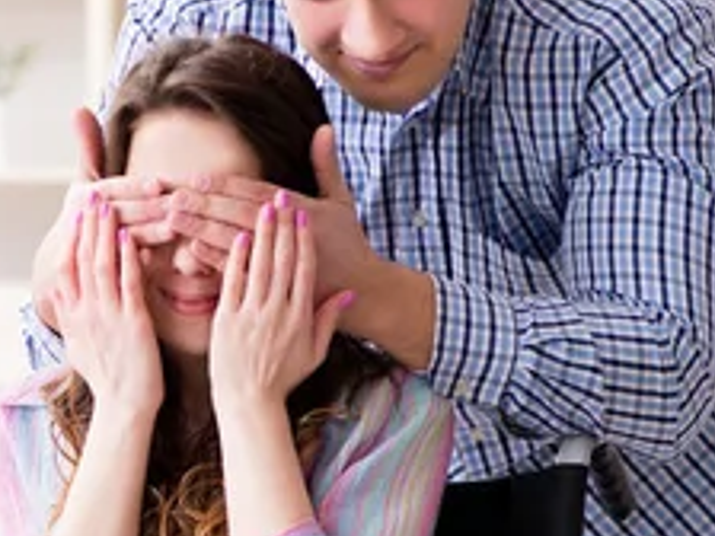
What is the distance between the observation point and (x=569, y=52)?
377cm

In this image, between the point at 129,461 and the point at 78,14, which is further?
the point at 78,14

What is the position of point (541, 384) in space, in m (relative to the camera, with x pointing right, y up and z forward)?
(0.12, -0.08, 3.49)

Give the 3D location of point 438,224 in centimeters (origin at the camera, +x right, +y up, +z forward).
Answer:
(6, 3, 392)

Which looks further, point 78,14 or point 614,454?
point 78,14

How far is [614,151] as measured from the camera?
373 cm

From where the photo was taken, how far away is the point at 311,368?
3449 mm

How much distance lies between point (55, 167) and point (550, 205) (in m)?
6.97

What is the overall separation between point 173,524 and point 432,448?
7.3 inches

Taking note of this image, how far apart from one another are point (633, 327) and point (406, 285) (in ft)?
0.58

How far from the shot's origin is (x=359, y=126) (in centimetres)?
397

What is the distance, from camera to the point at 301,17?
3.55m

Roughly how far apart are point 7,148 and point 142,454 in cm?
763

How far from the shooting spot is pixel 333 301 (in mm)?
3407

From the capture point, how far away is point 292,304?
3386 mm

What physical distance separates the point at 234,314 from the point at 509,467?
56 cm

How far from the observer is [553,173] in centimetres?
385

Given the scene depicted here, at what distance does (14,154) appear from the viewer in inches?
437

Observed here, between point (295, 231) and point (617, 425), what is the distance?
312mm

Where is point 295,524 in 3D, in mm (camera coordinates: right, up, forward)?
(-40, -164, 3423)
